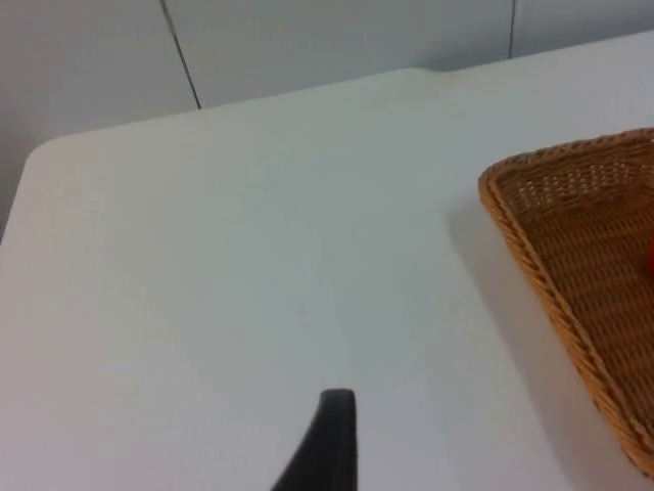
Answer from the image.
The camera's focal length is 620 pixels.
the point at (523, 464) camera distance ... 433 mm
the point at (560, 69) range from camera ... 768 mm
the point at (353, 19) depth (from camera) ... 768 mm
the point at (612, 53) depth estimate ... 776 mm
